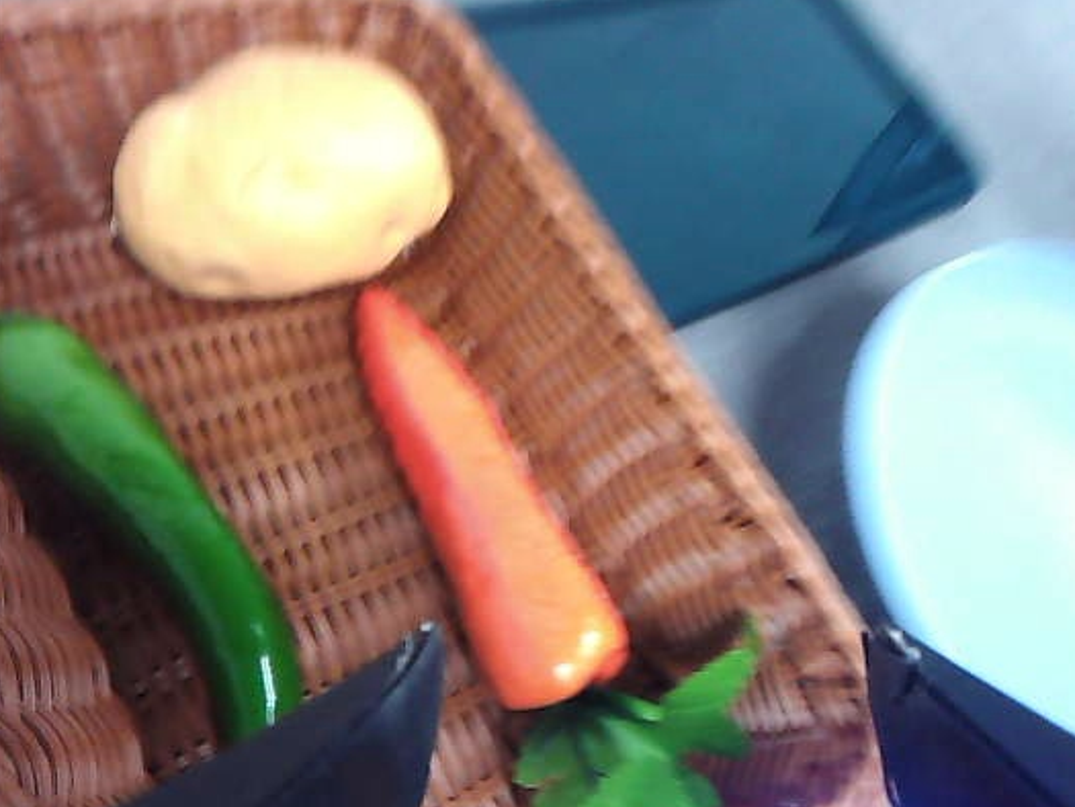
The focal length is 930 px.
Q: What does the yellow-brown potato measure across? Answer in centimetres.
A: Looks like 9.1 cm.
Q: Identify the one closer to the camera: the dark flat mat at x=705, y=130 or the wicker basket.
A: The wicker basket is closest.
